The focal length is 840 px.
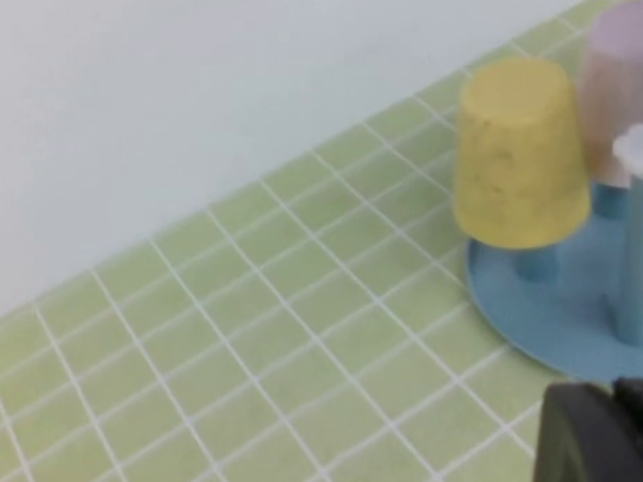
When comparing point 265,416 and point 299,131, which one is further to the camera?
point 299,131

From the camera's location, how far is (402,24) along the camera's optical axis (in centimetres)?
71.5

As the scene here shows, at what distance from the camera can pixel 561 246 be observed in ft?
1.981

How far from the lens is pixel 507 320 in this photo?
56.7 centimetres

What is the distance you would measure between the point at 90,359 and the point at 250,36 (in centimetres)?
27.2

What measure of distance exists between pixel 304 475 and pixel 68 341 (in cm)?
23.3

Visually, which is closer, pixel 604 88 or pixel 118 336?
pixel 604 88

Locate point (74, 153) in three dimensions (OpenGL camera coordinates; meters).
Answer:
(-0.183, 0.065, -0.619)

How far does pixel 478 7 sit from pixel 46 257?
426 millimetres

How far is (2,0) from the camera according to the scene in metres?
0.531

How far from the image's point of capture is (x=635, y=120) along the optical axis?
0.489m

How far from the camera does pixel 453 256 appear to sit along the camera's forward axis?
62.7cm

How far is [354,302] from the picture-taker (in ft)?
2.015

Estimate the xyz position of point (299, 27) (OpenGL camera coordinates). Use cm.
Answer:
(-1.7, 16.8, -66.2)

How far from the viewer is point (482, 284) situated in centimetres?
59.5

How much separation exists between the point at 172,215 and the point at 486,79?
30.6cm
